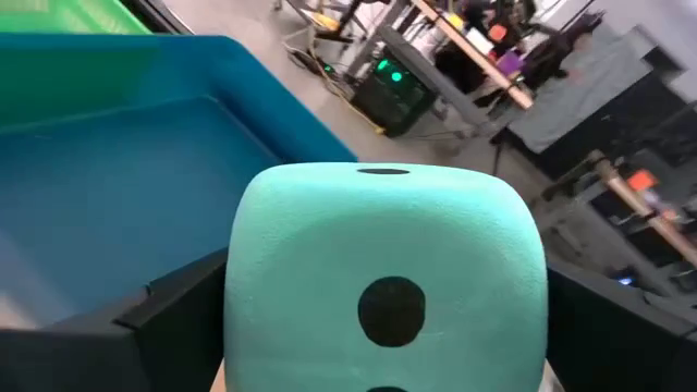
How would the gripper need to translate, in its own coordinates, for its tips to touch the green tray at pixel (x=65, y=16)? Answer in centimetres. Answer in a sentence. Answer: For the jaws to reach the green tray at pixel (x=65, y=16), they need to travel 25.4 cm to the left, 9.4 cm up and 24.0 cm forward.
How far laterally do the gripper fingers have to travel to be aligned with the blue tray at pixel (x=120, y=163)? Answer in centimetres. Answer in a sentence. Answer: In the left-right direction, the blue tray at pixel (x=120, y=163) is displaced from the claw by 18.1 cm to the left.
How far in the gripper's pointing direction does the blue tray at pixel (x=120, y=163) lie beyond the fingertips? Answer in centimetres. Answer in a sentence. Answer: Only counting the approach direction, the blue tray at pixel (x=120, y=163) is forward of the fingertip plane by 15.7 cm.
